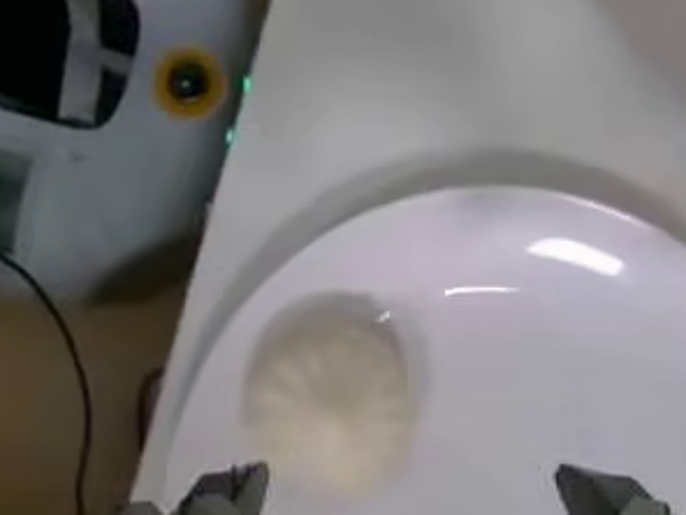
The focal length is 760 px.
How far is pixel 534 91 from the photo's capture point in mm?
396

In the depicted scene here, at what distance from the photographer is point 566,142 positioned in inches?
15.39

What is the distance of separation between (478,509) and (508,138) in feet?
0.617

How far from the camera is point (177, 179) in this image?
932 millimetres

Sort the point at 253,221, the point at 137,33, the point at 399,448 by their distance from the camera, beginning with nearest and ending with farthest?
the point at 399,448, the point at 253,221, the point at 137,33

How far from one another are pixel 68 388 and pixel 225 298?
0.867 m

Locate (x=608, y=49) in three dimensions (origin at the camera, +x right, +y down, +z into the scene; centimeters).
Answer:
(13.9, -10.8, 39.7)

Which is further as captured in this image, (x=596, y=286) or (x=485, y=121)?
(x=485, y=121)

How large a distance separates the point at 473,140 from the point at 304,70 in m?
0.096

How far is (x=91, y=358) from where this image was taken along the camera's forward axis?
1.164 meters

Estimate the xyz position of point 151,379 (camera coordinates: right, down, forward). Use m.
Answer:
(-0.290, 0.186, 1.162)

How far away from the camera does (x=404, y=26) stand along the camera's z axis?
40.4 cm

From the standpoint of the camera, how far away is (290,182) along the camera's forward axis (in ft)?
1.298

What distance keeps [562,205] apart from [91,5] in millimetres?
740

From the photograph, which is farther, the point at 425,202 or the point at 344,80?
the point at 344,80

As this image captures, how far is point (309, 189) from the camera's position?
39.5 centimetres

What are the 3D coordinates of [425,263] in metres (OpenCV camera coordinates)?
(0.040, 0.003, 0.366)

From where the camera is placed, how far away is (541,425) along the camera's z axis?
36.6 centimetres

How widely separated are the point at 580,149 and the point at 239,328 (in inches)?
7.69

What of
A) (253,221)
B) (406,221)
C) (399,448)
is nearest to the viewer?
(399,448)

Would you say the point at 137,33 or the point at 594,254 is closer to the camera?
the point at 594,254

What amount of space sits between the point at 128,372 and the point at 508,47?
2.994 ft

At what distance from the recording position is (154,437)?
37.6 centimetres
